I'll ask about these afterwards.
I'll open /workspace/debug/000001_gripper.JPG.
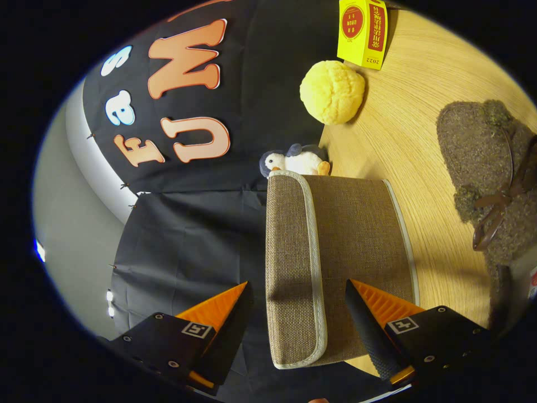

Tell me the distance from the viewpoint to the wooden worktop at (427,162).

Approx. 15.0 cm

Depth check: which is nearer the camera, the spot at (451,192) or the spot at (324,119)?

The spot at (451,192)

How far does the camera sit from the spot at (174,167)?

Approx. 94.5 cm

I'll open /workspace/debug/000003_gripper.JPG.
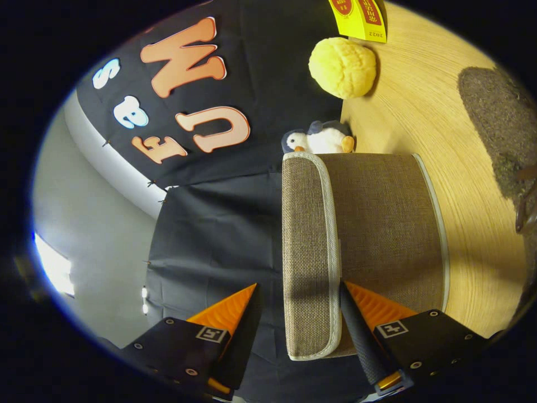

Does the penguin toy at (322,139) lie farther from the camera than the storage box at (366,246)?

Yes

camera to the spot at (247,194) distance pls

Approx. 109.4 cm

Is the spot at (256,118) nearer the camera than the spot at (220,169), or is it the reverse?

The spot at (256,118)

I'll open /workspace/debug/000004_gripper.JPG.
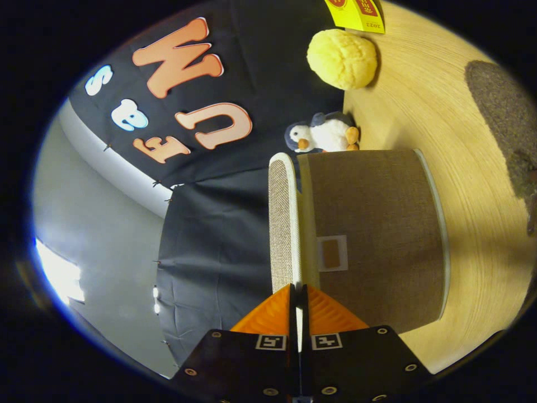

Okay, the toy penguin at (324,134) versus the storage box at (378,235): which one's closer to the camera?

The storage box

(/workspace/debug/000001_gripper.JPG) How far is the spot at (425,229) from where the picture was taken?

Approx. 15.3 cm

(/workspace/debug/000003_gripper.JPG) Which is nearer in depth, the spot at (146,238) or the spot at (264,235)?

The spot at (264,235)

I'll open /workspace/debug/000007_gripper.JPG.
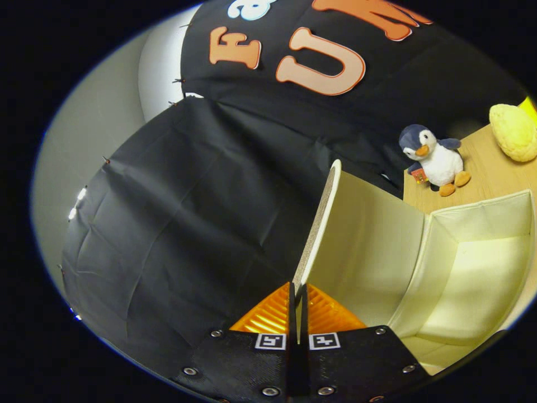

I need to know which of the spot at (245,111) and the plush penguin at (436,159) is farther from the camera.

The spot at (245,111)

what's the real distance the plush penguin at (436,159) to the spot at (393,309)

Approx. 41.0 cm

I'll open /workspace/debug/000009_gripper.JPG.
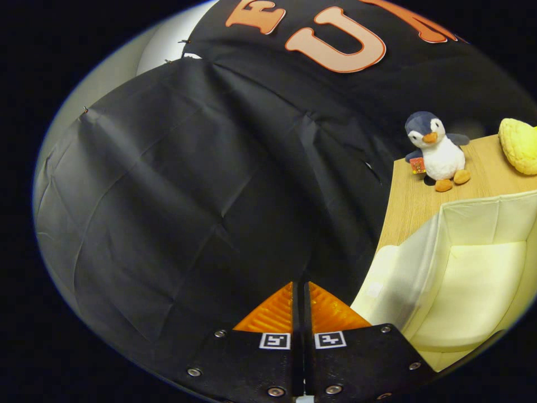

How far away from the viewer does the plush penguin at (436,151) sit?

Approx. 28.0 cm

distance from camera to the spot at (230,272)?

Approx. 53.5 cm

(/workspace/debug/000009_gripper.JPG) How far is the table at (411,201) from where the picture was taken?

Approx. 41.6 cm

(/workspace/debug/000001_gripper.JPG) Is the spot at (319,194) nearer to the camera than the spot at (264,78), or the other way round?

The spot at (319,194)

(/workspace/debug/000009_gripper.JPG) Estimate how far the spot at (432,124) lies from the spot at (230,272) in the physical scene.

Approx. 72.2 cm

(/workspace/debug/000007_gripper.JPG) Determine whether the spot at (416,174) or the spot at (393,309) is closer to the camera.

The spot at (393,309)

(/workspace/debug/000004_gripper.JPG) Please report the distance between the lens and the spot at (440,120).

Approx. 11.8 cm

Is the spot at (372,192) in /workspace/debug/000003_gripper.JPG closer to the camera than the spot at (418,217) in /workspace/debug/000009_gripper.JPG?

Yes

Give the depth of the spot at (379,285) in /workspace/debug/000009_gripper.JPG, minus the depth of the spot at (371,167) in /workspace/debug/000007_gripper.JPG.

-48.7 cm

